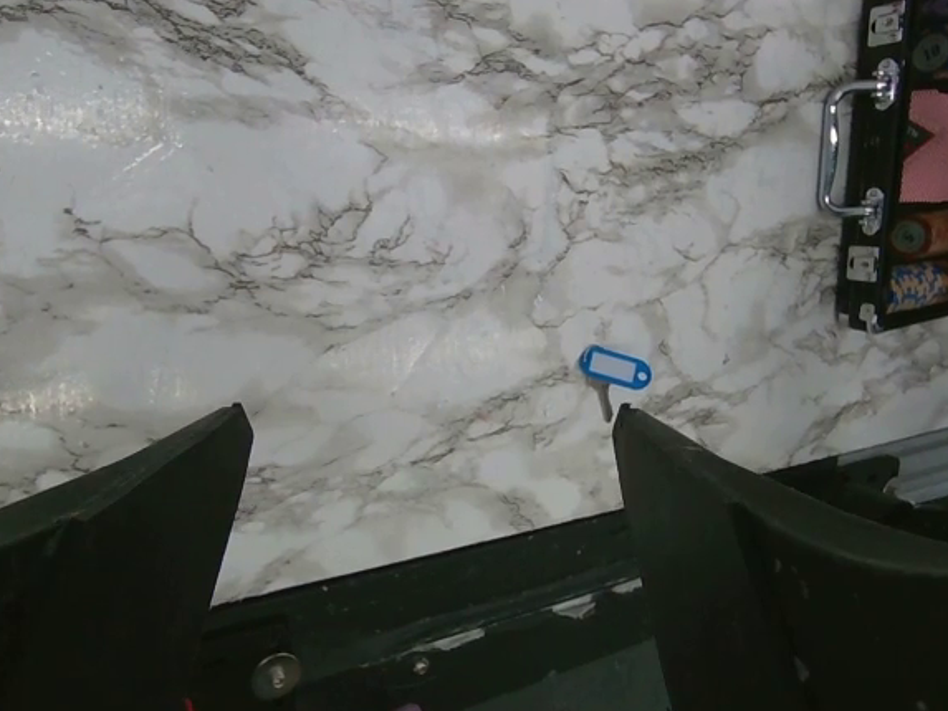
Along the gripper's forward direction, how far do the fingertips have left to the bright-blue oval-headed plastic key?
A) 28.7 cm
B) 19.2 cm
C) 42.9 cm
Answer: B
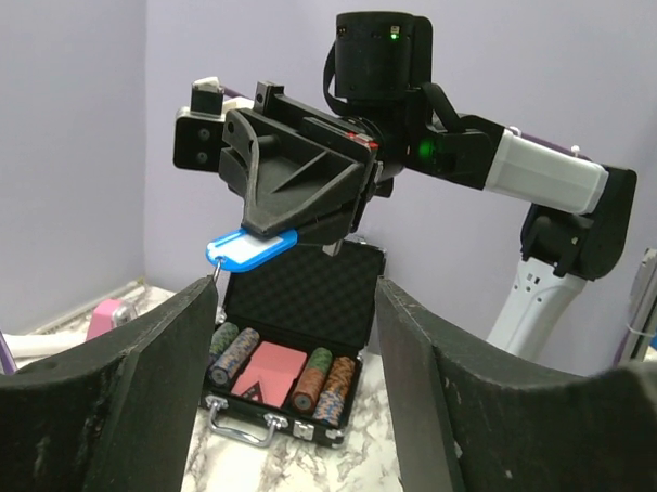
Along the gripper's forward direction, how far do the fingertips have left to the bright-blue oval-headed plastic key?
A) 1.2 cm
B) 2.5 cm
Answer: B
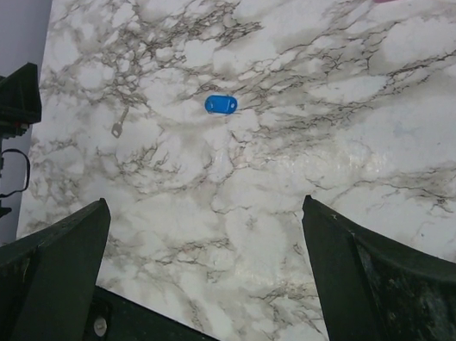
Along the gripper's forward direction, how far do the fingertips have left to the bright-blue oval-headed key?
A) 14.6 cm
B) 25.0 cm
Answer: B
